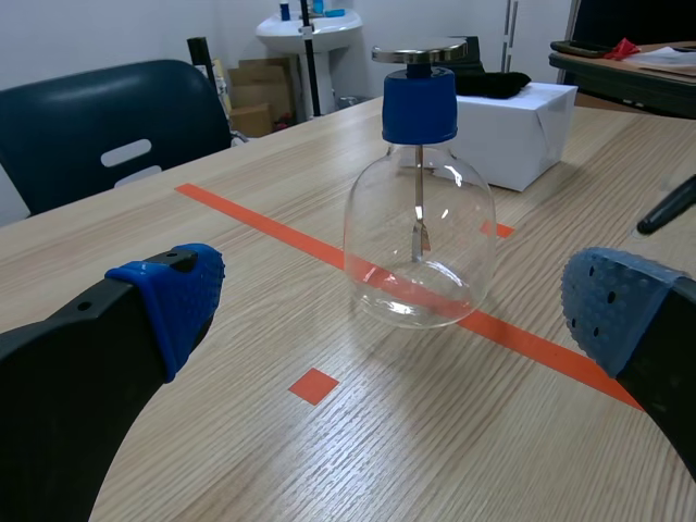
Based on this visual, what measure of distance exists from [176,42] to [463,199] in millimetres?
2257

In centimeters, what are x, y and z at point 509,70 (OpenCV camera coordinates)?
(78.4, -98.7, 210.6)

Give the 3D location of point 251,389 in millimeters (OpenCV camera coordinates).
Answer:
(-54, 66, 231)

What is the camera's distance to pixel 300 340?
26.1 cm

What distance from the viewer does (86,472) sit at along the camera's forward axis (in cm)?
6.9

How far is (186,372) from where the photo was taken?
0.244 meters

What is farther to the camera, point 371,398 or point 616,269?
point 371,398

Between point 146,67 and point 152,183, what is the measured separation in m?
0.451

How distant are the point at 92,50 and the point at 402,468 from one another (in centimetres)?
206.3

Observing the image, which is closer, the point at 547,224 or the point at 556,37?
the point at 547,224

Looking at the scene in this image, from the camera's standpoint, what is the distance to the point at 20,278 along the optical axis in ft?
1.102

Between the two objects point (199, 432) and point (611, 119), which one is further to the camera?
point (611, 119)

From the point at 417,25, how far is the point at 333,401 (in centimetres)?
236.8

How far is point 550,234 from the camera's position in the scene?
0.348 metres

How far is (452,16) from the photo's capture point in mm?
2094

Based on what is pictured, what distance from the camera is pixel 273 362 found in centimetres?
24.7

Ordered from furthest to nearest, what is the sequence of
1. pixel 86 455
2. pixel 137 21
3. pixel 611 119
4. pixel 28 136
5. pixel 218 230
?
pixel 137 21
pixel 28 136
pixel 611 119
pixel 218 230
pixel 86 455

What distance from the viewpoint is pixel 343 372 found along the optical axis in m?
0.238

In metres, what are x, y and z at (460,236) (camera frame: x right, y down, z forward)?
(0.058, -0.017, 0.227)

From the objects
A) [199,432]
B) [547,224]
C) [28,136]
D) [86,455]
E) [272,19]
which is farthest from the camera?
[272,19]

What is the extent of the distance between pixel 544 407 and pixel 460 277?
0.077m

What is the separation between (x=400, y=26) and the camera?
7.178 ft
